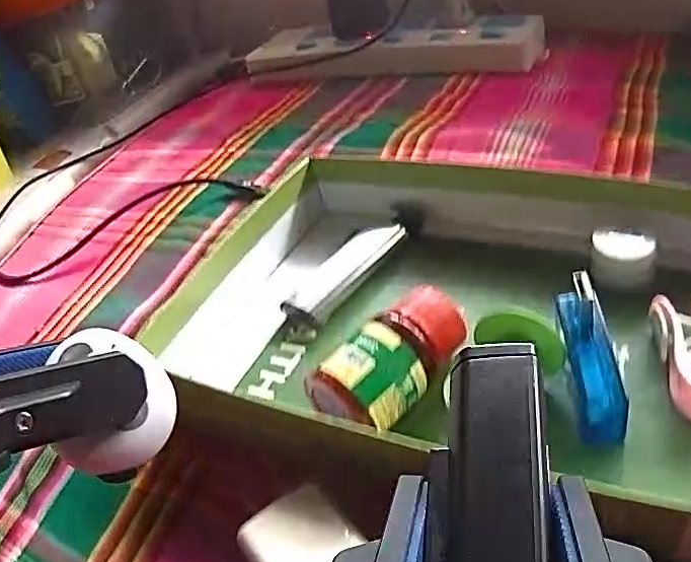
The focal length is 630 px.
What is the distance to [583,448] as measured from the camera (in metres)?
0.189

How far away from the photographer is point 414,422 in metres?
0.214

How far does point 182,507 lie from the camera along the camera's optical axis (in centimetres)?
21.7

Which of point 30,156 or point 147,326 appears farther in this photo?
point 30,156

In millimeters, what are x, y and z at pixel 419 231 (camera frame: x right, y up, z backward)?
(36, 24, -300)

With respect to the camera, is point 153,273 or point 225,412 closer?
point 225,412

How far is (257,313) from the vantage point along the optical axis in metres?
0.286

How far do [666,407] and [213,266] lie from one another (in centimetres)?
19.2

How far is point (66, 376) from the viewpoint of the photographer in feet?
0.481

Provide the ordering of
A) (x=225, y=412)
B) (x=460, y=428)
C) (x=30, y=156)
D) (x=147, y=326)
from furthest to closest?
1. (x=30, y=156)
2. (x=147, y=326)
3. (x=225, y=412)
4. (x=460, y=428)

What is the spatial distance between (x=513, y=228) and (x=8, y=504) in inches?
10.48

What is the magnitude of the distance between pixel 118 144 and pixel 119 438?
1.416ft

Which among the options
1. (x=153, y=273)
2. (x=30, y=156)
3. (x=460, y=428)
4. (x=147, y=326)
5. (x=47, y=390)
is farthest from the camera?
(x=30, y=156)

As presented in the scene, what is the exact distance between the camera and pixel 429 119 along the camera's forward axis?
40.2 cm

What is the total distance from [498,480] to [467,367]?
25 mm

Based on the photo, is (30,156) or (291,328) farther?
(30,156)

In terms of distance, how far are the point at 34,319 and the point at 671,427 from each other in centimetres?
34.3

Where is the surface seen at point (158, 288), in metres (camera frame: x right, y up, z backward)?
(-0.103, -0.003, -0.331)

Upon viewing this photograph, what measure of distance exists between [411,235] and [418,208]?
15 millimetres

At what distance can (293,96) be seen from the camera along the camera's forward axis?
504mm

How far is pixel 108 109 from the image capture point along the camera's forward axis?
23.86 inches

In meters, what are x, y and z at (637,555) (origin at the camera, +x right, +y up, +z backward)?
(0.044, -0.042, -0.081)

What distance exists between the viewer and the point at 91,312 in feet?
1.096
